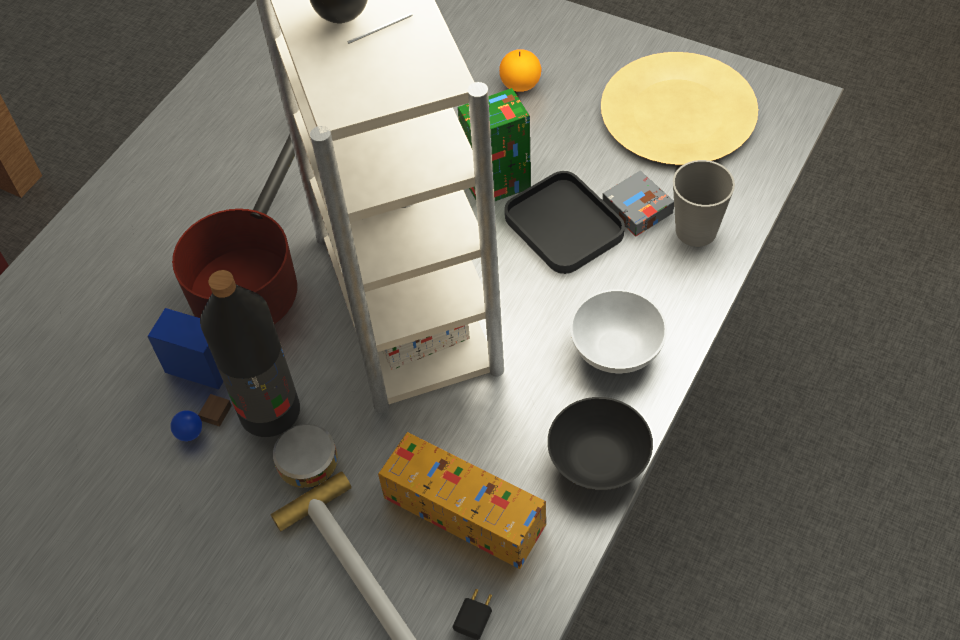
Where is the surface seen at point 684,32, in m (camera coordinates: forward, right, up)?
(3.329, 0.560, 0.787)

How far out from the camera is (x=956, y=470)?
2540mm

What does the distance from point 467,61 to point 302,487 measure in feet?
2.791

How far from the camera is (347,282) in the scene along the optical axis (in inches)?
57.79

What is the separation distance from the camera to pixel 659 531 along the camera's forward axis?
249.3 centimetres

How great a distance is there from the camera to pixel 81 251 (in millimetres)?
1916

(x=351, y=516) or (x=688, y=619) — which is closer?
(x=351, y=516)

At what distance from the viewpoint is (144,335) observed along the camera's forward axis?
1.818 m

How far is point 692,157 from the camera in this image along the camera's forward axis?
194.9cm

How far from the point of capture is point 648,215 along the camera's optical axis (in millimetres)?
1865

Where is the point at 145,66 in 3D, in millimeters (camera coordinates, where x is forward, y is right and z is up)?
(3355, -923, 699)

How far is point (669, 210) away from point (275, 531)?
772mm

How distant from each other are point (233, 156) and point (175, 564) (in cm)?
72.3

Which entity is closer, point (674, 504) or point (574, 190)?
point (574, 190)

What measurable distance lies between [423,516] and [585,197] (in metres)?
0.601

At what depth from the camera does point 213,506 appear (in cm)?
165.0

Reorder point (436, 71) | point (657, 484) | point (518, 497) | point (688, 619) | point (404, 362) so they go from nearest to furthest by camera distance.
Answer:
1. point (436, 71)
2. point (518, 497)
3. point (404, 362)
4. point (688, 619)
5. point (657, 484)

